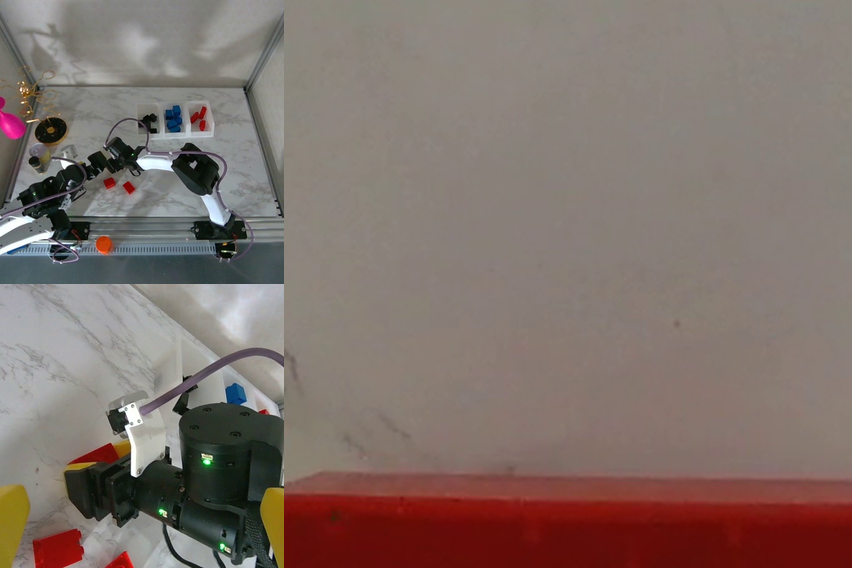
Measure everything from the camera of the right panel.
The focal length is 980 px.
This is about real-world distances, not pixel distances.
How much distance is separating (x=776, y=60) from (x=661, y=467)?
4.6 cm

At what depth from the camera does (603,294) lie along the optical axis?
0.105 meters

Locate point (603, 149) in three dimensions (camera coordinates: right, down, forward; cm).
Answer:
(0.4, -1.5, 10.6)

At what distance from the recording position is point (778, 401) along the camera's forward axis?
0.102 metres

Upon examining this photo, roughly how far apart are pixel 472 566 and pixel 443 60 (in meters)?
0.056

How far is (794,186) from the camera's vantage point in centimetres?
10.4

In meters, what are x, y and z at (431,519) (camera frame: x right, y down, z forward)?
(-0.011, 0.019, 0.083)

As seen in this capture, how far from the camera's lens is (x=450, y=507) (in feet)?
0.270

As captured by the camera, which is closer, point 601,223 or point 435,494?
point 435,494

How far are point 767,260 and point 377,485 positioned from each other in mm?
45

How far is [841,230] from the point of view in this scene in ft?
0.337

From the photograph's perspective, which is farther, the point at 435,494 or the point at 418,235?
the point at 418,235

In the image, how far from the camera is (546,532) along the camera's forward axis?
81 mm

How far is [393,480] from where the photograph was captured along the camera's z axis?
9.9 cm

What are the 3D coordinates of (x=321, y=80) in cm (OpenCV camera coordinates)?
(-2.8, -2.3, 11.1)

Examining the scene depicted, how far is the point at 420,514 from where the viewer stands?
0.270 ft

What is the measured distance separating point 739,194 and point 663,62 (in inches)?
0.67

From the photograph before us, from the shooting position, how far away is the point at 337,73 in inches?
4.34

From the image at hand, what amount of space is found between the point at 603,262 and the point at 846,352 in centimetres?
2.7

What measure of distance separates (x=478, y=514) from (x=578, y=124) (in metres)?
0.045

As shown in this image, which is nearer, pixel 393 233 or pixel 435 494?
pixel 435 494
